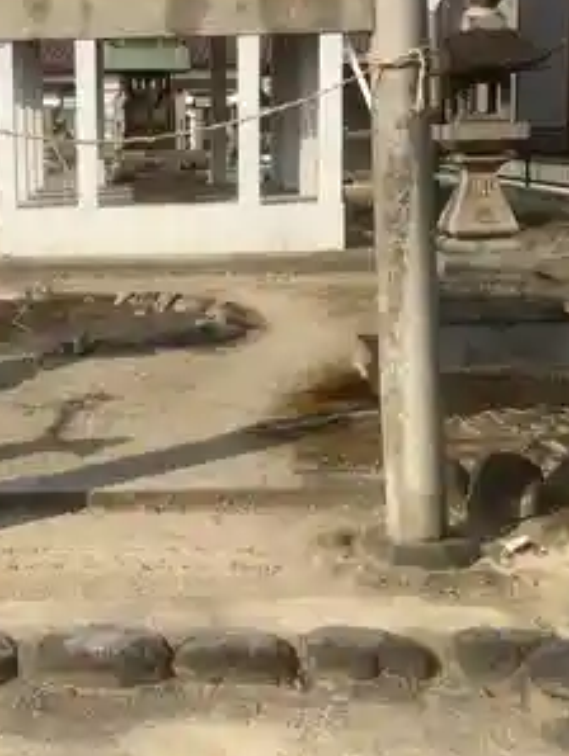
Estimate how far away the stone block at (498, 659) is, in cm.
410.9
